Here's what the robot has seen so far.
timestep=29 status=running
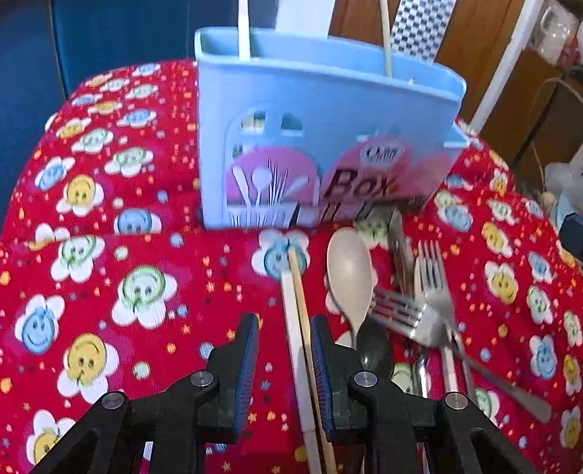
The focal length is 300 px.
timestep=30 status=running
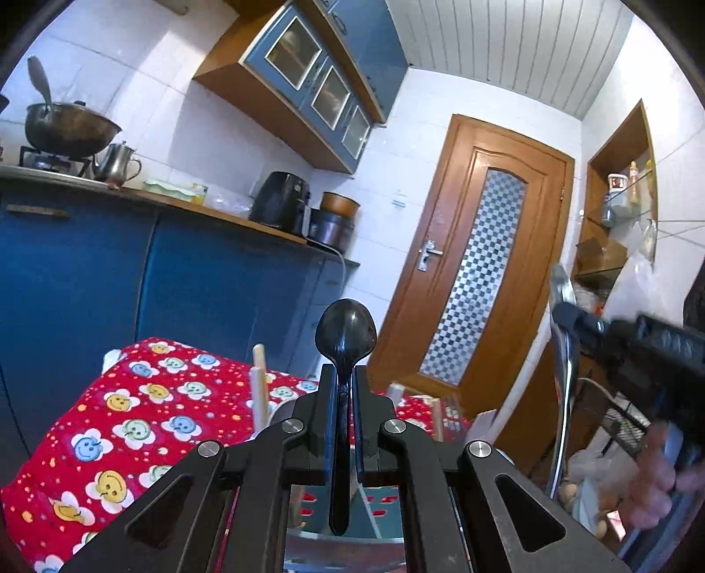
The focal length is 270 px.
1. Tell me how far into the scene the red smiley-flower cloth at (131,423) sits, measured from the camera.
17.5 centimetres
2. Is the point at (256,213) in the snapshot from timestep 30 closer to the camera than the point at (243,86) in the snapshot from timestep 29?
no
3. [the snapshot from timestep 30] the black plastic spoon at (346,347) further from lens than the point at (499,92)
no
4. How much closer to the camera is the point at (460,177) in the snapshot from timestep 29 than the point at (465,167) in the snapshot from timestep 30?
105.4 centimetres
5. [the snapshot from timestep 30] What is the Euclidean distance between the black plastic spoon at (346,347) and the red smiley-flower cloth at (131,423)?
22.5 centimetres
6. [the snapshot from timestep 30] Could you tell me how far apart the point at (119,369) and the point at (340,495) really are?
30.7 centimetres
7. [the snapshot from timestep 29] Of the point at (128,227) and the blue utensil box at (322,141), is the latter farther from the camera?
no
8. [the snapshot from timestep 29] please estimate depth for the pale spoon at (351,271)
17.3 centimetres
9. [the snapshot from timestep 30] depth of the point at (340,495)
7.9 centimetres
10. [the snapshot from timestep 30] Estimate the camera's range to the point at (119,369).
23.1 centimetres
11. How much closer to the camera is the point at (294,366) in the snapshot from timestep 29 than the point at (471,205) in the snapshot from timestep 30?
122.0 centimetres
